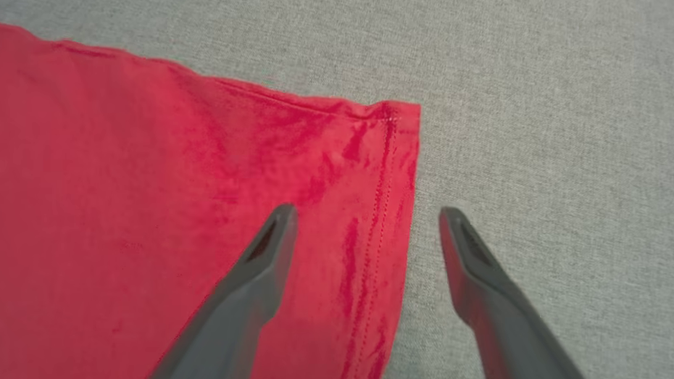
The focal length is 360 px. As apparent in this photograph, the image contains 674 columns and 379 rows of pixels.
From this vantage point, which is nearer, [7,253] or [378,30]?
[7,253]

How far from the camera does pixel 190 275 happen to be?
0.505ft

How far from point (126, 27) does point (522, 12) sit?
0.761ft

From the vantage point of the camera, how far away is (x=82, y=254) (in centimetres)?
15.7

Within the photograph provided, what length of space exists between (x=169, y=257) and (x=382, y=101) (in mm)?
123

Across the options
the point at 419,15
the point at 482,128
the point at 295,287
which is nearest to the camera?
the point at 295,287

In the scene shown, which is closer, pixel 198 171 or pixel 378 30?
pixel 198 171

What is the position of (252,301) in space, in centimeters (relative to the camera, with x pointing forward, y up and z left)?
(7.4, -2.3, 1.7)

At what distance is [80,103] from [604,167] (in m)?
0.269

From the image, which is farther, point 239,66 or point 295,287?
point 239,66

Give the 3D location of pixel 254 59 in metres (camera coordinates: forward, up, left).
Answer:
(0.189, 0.069, 0.044)

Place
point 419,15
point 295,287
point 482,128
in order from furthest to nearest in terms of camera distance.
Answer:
point 419,15, point 482,128, point 295,287

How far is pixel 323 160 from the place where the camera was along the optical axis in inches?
6.64

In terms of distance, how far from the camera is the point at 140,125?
171 mm

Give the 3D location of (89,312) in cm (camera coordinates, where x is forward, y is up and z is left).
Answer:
(15.1, -5.2, 10.4)

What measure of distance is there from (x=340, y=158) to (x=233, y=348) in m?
0.115

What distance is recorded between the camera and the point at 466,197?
6.65 inches

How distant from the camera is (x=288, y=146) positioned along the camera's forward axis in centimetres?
17.1

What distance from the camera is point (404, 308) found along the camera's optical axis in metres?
0.153

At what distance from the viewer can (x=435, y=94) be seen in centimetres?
18.7

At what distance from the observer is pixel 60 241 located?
0.158 metres

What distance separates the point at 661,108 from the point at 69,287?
31.9 centimetres
